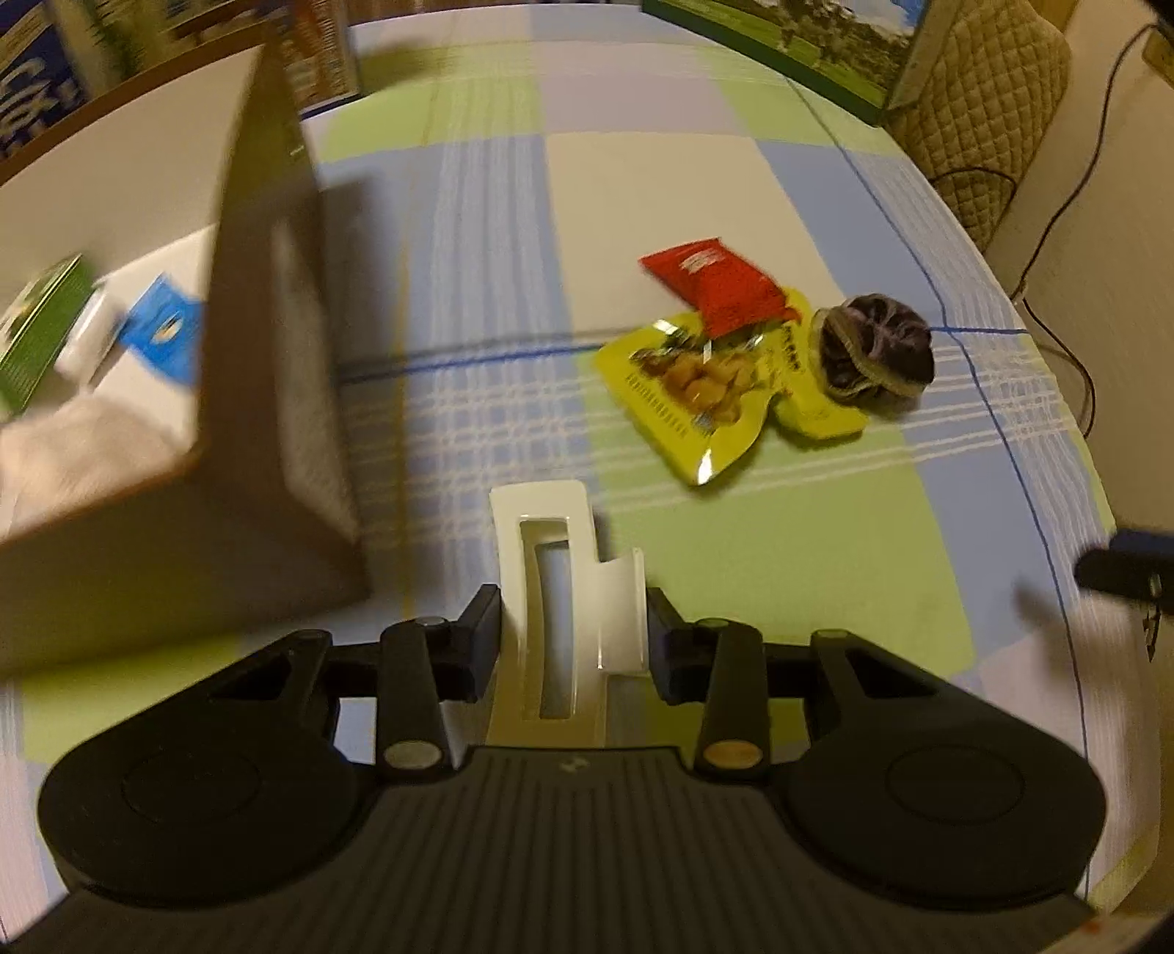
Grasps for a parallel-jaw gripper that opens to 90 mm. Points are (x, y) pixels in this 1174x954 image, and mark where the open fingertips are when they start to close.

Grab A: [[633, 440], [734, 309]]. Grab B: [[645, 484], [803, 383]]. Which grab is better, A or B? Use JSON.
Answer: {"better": "B", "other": "finger_hits_object"}

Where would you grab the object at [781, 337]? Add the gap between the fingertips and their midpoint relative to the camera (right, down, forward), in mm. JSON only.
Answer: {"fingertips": [[782, 360], [940, 412]], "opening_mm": 87, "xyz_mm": [132, -35, 220]}

